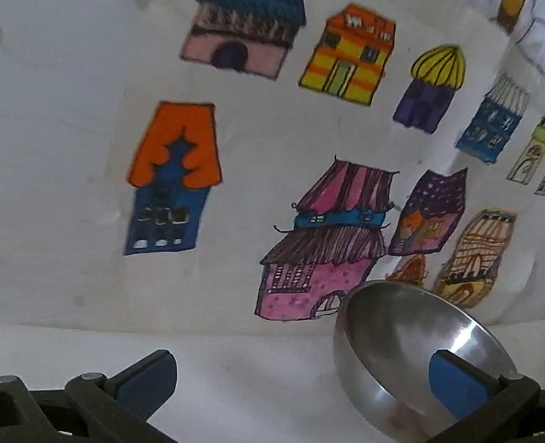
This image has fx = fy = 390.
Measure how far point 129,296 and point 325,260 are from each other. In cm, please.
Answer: Roughly 12.0 centimeters.
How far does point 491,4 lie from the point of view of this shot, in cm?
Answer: Point 491,4 sits about 18.0 centimeters away.
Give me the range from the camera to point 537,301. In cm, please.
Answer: Looks like 38.8 centimeters.
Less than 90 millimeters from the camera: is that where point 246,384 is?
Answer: No
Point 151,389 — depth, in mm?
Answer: Approximately 113 millimeters.
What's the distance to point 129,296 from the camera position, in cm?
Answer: Its depth is about 20.6 centimeters.
